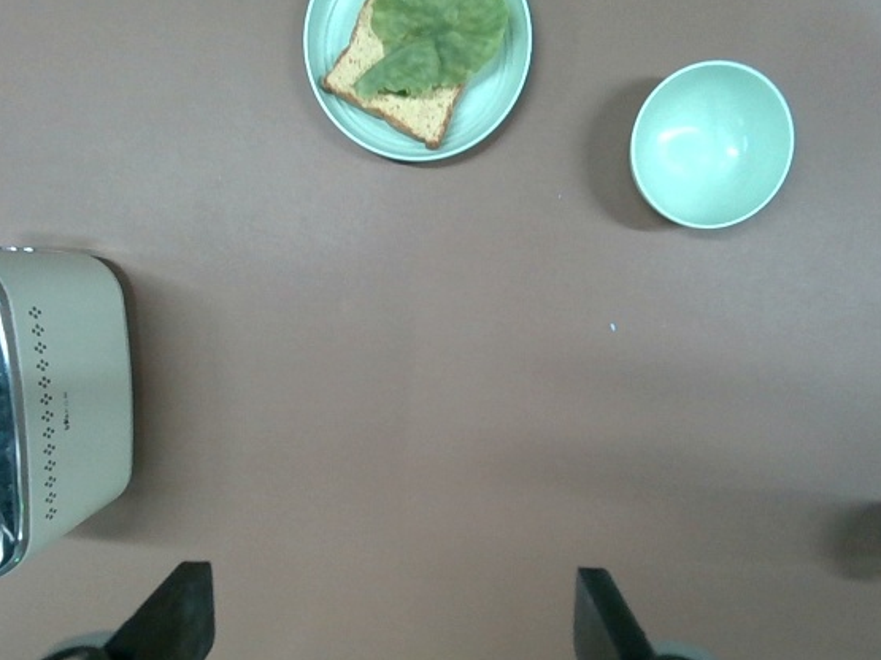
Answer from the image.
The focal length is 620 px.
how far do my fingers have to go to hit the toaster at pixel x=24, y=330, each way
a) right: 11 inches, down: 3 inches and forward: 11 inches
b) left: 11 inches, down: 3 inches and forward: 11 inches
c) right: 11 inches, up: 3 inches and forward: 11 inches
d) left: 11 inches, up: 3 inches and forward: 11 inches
d
